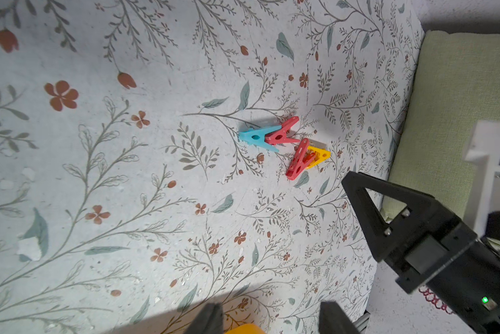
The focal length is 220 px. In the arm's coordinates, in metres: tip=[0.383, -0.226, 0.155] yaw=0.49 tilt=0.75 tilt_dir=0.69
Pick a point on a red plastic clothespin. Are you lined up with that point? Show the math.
Red plastic clothespin: at (277, 137)
Where the gripper would land, going straight down: (163, 204)
Gap right in the image: about 0.134 m
Gap up in the image: about 0.044 m
Image right, in the arm's axes = (cos(yaw), sin(yaw)) = (cos(0.49), sin(0.49)) = (0.882, 0.471)
Image up, in the arm's axes = (-sin(yaw), cos(yaw)) = (-0.471, 0.882)
Move = gap right * image right + gap up * image up = 0.134 * (0.882, 0.471) + 0.044 * (-0.471, 0.882) = (0.097, 0.102) m
Goal = tip + move = (0.383, -0.226) + (0.097, 0.102) = (0.480, -0.124) m
Distance to move = sqrt(0.097^2 + 0.102^2) = 0.141 m
Lined up (within 0.02 m)? 0.141 >= 0.02, so no
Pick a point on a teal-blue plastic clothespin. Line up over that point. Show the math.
Teal-blue plastic clothespin: at (253, 137)
Where the gripper would land, going straight down: (163, 204)
Gap right in the image: about 0.099 m
Gap up in the image: about 0.048 m
Image right, in the arm's axes = (cos(yaw), sin(yaw)) = (cos(0.49), sin(0.49)) = (0.882, 0.471)
Image up, in the arm's axes = (-sin(yaw), cos(yaw)) = (-0.471, 0.882)
Move = gap right * image right + gap up * image up = 0.099 * (0.882, 0.471) + 0.048 * (-0.471, 0.882) = (0.065, 0.089) m
Goal = tip + move = (0.383, -0.226) + (0.065, 0.089) = (0.448, -0.137) m
Distance to move = sqrt(0.065^2 + 0.089^2) = 0.110 m
Lined up already (within 0.02 m)? 0.110 >= 0.02, so no
